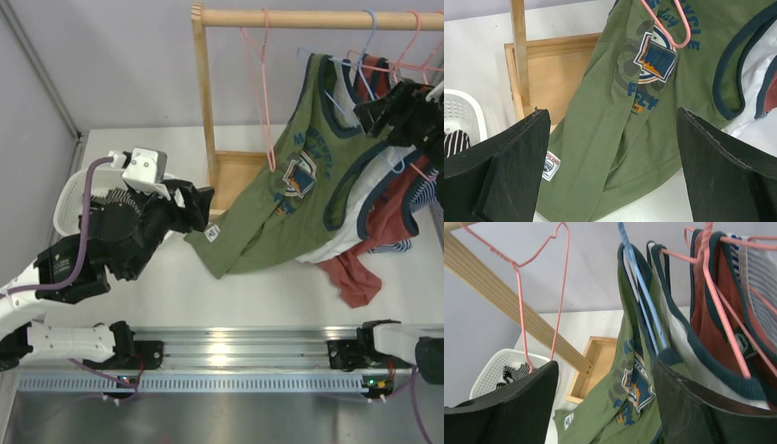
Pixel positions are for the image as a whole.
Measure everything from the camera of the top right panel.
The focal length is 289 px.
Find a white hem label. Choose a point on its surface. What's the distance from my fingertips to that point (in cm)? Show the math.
Where the fingertips would meet: pixel (612, 115), depth ~ 14.9 cm
White hem label: pixel (551, 167), depth ~ 51.3 cm
Ahead = object depth - fingertip depth = 51.3 - 14.9 = 36.4 cm
Right of the fingertips ~ -10.7 cm
Down from the fingertips ~ 13.8 cm
Straight-line distance = sqrt(ahead**2 + right**2 + down**2) = sqrt(36.4**2 + (-10.7)**2 + 13.8**2) = 40.4 cm
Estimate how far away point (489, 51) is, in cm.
69.0
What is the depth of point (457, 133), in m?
0.520
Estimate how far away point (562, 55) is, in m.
0.715
